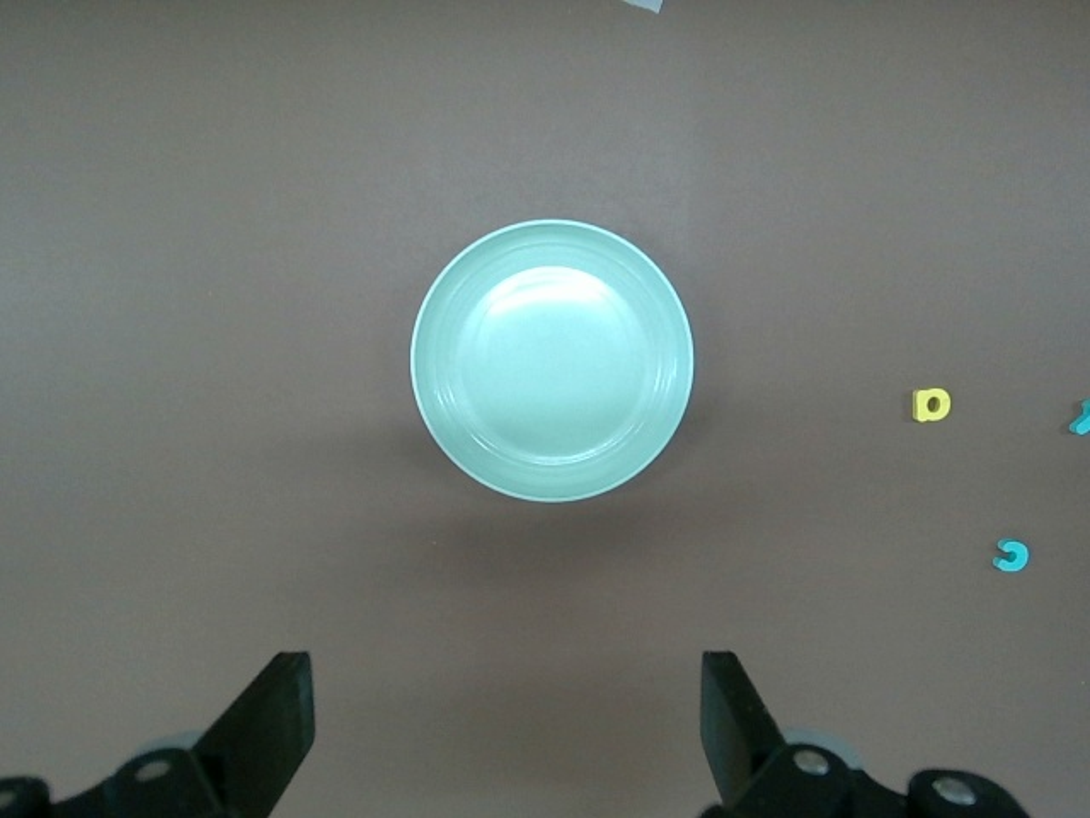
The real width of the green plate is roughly 0.197 m.
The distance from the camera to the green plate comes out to 0.479 m.
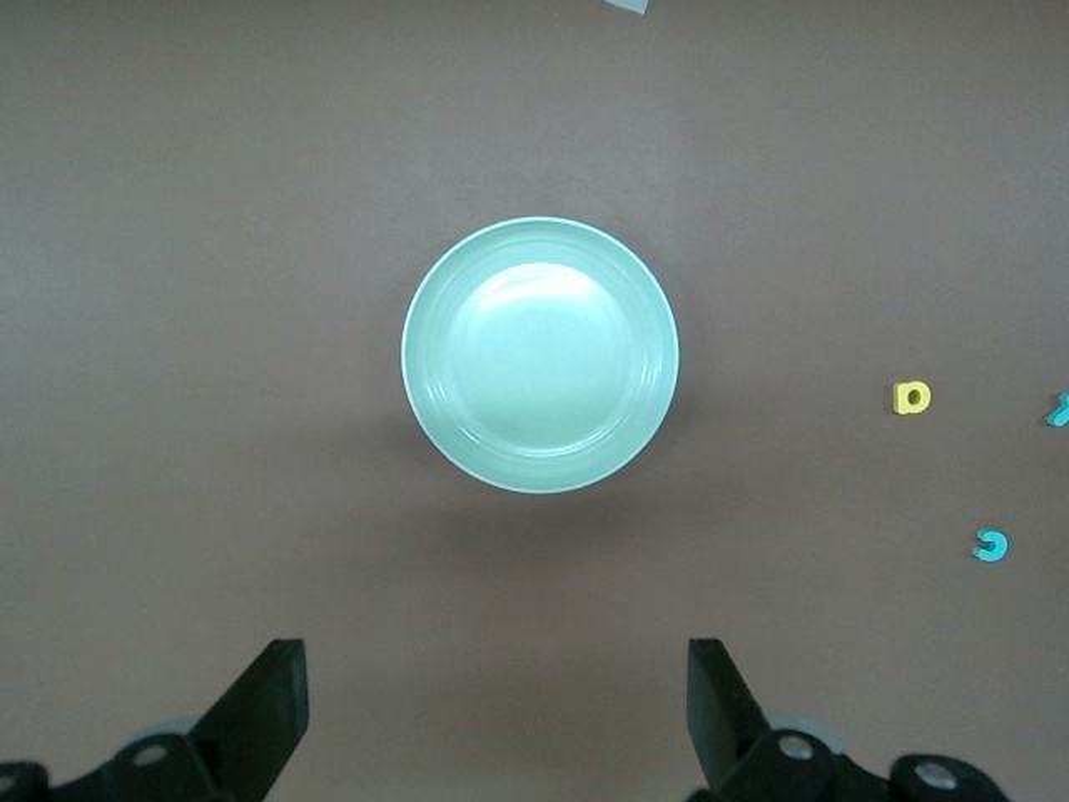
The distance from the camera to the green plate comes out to 0.481 m.
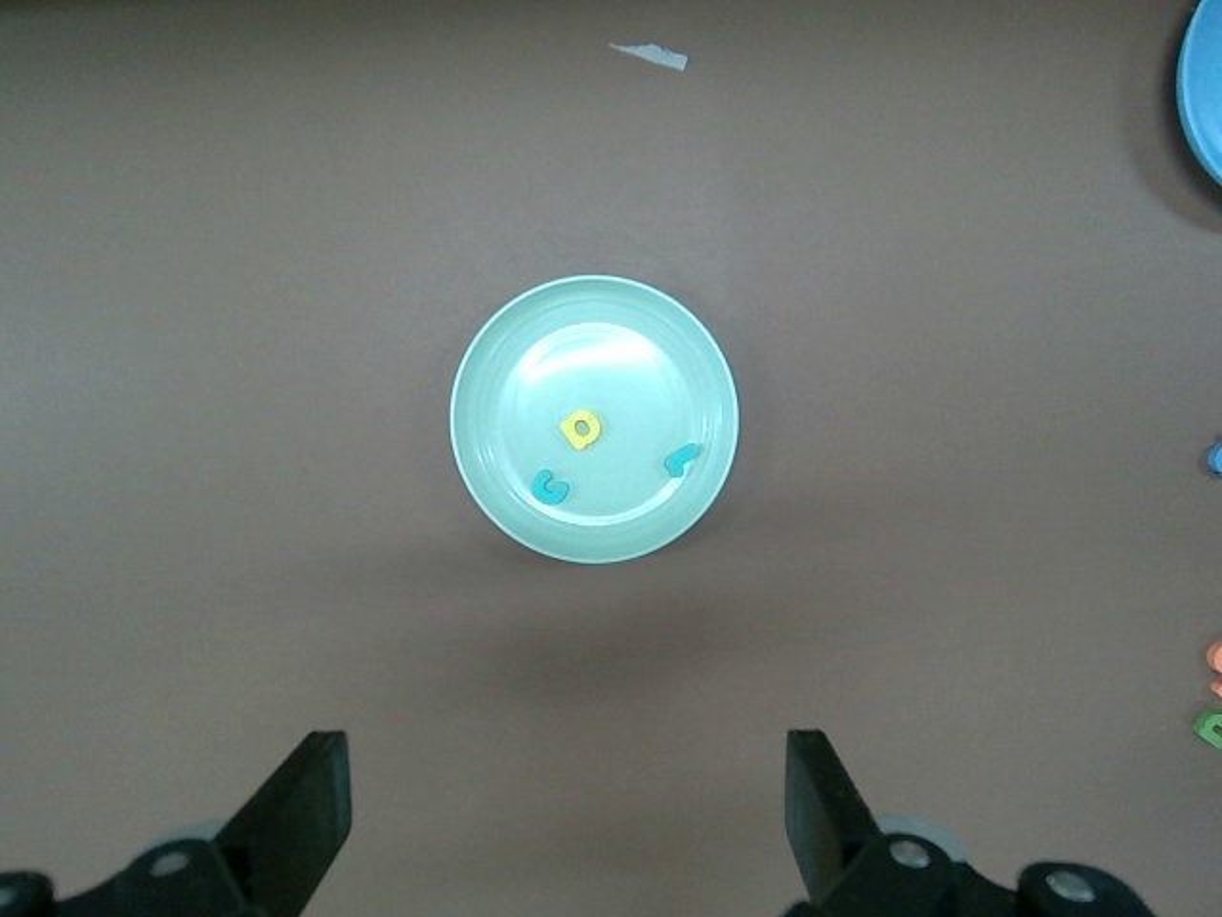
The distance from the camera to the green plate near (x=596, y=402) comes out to 0.528 m.
